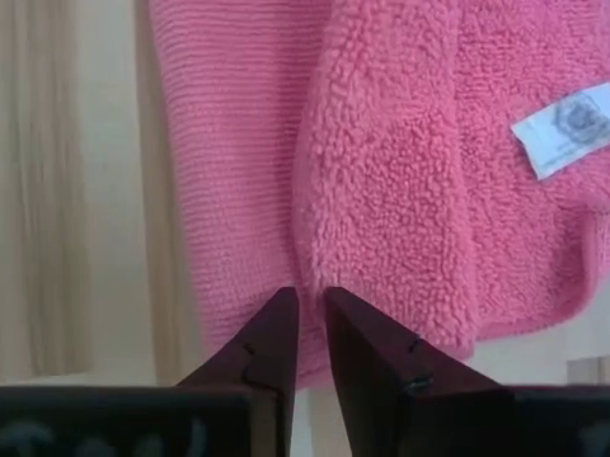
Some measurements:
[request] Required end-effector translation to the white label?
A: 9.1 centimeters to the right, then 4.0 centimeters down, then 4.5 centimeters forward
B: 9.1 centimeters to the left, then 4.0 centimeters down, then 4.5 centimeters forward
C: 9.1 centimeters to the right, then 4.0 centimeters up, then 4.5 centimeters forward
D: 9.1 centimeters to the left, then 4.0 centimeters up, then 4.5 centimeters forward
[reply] C
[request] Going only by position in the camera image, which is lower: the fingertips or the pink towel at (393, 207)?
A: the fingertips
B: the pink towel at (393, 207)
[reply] A
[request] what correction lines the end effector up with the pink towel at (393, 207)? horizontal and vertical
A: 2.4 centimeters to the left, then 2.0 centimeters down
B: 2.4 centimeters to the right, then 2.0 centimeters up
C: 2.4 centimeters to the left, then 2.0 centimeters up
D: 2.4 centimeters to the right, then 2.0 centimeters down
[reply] B
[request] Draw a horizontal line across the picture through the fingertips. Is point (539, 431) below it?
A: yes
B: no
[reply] A
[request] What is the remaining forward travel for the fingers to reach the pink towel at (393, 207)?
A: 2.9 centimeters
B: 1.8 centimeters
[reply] B
